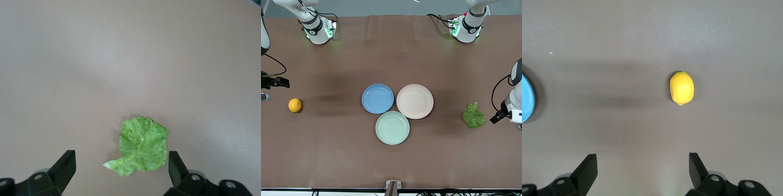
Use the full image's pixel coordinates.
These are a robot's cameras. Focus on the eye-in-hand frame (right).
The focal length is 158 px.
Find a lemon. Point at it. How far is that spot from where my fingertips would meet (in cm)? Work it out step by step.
Where the fingertips would meet: pixel (643, 156), depth ~ 16.4 cm
Lemon: pixel (682, 87), depth ~ 38.4 cm
Ahead = object depth - fingertip depth = 38.4 - 16.4 = 22.0 cm
Right of the fingertips ~ 8.0 cm
Down from the fingertips ~ -8.7 cm
Distance = sqrt(ahead**2 + right**2 + down**2) = sqrt(22.0**2 + 8.0**2 + (-8.7)**2) = 25.0 cm
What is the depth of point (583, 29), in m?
0.406
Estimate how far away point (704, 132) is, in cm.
49.3
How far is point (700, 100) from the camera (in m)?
0.461
